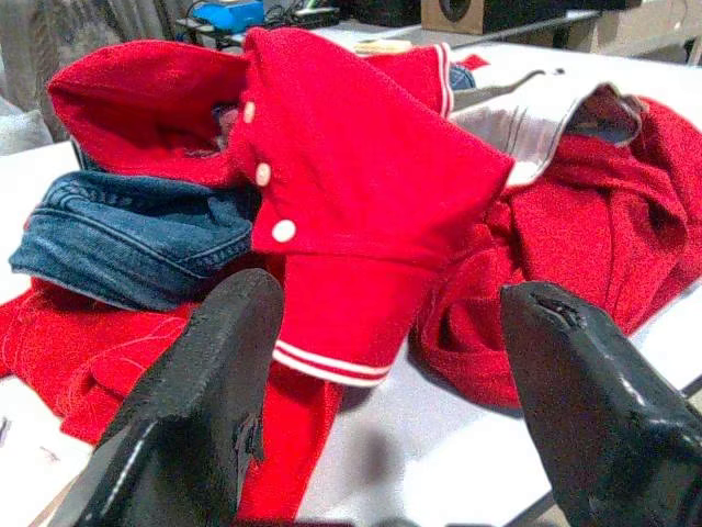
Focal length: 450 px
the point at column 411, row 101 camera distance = 21.0 cm
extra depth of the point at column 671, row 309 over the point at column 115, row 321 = 3.1 cm
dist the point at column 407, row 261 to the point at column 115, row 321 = 13.0 cm
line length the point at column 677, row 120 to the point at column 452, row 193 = 22.2 cm
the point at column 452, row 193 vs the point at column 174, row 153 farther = The point at column 174, row 153
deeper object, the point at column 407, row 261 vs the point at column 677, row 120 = The point at column 677, row 120
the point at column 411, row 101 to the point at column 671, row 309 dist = 17.0 cm
